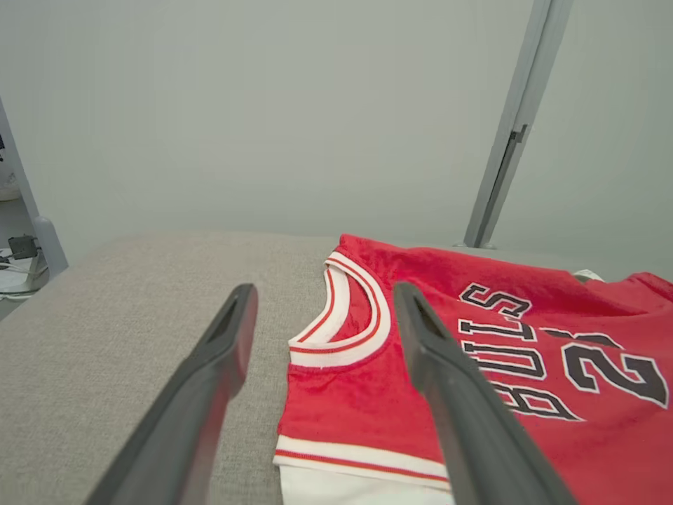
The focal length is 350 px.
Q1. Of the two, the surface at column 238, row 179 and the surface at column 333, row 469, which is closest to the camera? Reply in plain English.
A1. The surface at column 333, row 469 is the nearer one.

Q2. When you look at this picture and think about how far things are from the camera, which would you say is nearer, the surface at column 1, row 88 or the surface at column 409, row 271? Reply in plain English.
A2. The surface at column 409, row 271 sits closer.

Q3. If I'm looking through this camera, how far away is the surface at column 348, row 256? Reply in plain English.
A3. 38.2 centimeters, roughly.

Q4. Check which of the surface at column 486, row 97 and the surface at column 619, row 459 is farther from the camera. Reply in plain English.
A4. The surface at column 486, row 97 is deeper.

